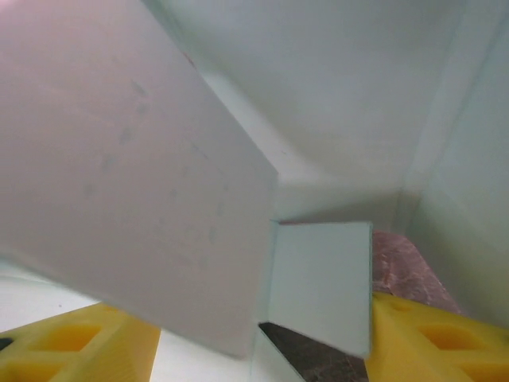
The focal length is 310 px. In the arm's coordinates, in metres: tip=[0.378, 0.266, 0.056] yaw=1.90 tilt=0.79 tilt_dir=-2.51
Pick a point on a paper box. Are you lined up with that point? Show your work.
Paper box: pixel (318, 278)
Going straight down, the gripper lands at: (275, 301)
Error right in the picture ≈ 0.017 m
Error up in the picture ≈ 0.008 m
Picture right, in the arm's axes = (cos(yaw), sin(yaw)) = (cos(1.90), sin(1.90)) = (-0.323, 0.946)
Picture up, in the arm's axes = (-sin(yaw), cos(yaw)) = (-0.946, -0.323)
Move = error right * picture right + error up * picture up = 0.017 * (-0.323, 0.946) + 0.008 * (-0.946, -0.323) = (-0.013, 0.013) m
New position = tip + move = (0.378, 0.266) + (-0.013, 0.013) = (0.365, 0.279) m
Distance to move = sqrt((-0.013)^2 + 0.013^2) = 0.018 m
Lined up (within 0.02 m)? 0.018 < 0.02, so yes
